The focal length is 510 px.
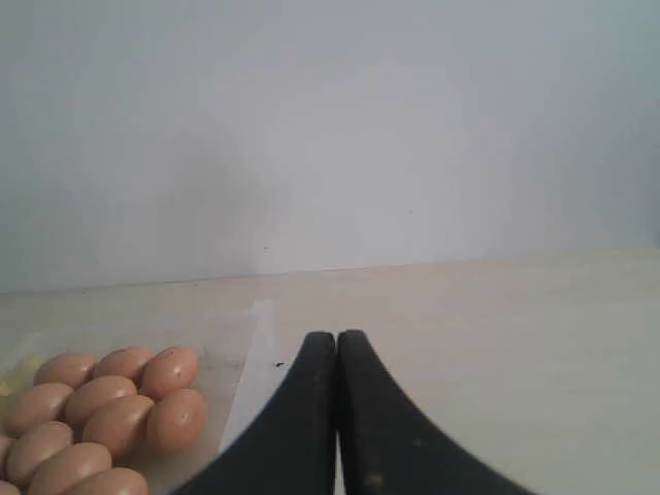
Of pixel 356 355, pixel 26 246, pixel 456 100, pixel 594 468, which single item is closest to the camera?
pixel 356 355

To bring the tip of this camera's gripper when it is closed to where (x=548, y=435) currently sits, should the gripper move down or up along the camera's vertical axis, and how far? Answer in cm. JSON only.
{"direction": "down", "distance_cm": 12.6}

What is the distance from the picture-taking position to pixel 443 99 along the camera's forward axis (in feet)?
2.062

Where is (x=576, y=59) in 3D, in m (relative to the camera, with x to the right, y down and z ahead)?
(0.294, -0.200, 0.608)

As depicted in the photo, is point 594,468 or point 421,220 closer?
point 594,468

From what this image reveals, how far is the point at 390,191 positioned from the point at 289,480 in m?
0.621

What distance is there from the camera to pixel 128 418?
0.396 m

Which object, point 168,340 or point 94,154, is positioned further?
point 94,154

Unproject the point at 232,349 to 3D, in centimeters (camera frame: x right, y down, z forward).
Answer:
(-10.4, 13.1, 55.0)

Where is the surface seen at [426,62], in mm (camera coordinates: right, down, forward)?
(118, -199, 613)

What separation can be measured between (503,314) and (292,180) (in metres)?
0.308

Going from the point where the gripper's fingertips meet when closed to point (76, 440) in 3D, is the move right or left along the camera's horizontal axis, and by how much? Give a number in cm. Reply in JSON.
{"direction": "left", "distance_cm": 21.1}

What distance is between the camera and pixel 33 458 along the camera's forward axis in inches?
14.43

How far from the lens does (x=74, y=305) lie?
68.9 cm

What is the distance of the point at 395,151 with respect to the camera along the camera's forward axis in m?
0.653

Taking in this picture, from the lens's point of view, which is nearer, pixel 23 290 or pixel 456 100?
pixel 456 100

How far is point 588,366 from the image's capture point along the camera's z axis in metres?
0.470

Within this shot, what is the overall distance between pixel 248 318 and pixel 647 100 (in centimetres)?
54.9

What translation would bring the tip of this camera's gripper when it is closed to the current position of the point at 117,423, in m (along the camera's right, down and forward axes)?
(-0.164, 0.116, 0.273)

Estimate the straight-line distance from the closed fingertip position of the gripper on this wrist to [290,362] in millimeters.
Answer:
414

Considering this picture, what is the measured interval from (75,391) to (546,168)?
58.4 cm

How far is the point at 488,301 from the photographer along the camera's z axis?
1.959 feet

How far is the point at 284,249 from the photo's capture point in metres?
0.709

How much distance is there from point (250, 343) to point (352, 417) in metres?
0.486

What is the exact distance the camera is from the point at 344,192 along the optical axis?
67.6 cm

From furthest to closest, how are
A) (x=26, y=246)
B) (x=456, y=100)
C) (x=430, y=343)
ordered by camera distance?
(x=26, y=246), (x=456, y=100), (x=430, y=343)

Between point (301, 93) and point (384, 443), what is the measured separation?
1.947ft
